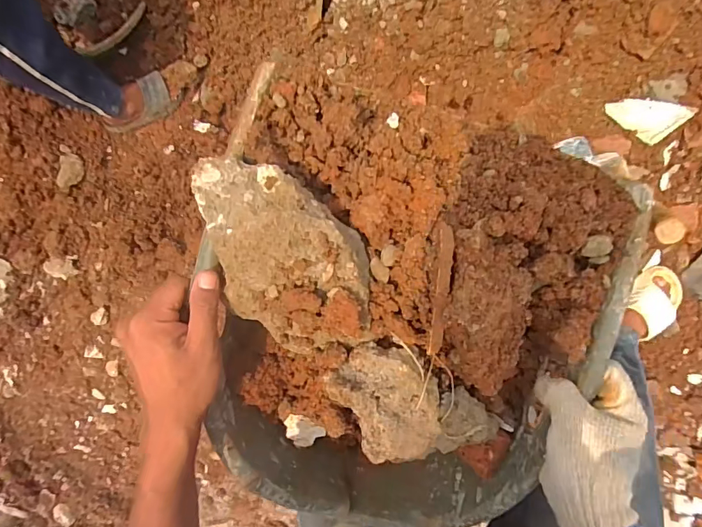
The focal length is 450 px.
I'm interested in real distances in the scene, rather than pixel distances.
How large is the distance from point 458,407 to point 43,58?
1.20 metres

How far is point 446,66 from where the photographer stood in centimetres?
112.9

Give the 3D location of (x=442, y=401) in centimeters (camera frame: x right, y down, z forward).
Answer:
(7.8, 11.8, 38.3)

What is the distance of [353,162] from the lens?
371 millimetres

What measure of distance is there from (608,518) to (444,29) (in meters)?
1.07

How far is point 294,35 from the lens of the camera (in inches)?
48.08

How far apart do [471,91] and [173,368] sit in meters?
1.02

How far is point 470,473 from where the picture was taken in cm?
46.4

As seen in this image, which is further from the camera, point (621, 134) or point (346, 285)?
point (621, 134)

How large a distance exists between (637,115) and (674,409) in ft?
2.46

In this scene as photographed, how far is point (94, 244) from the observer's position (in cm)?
134.4

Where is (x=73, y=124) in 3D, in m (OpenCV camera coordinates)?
(-0.815, -0.406, 1.337)

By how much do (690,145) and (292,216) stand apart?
1.06 meters

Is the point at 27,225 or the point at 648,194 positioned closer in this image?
the point at 648,194

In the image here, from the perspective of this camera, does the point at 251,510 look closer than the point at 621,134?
No

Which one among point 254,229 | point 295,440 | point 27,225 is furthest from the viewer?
point 27,225

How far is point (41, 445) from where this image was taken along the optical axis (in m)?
1.49

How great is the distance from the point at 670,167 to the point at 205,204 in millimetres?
1103

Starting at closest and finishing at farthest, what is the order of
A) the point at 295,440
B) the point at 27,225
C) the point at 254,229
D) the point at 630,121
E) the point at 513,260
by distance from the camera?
the point at 254,229 < the point at 513,260 < the point at 295,440 < the point at 630,121 < the point at 27,225

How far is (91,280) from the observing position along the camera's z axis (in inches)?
53.92

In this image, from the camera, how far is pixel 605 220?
0.36 m

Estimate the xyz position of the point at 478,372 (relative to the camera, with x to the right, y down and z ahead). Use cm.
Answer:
(9.6, 8.2, 34.0)

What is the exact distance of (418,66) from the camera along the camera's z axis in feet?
3.76
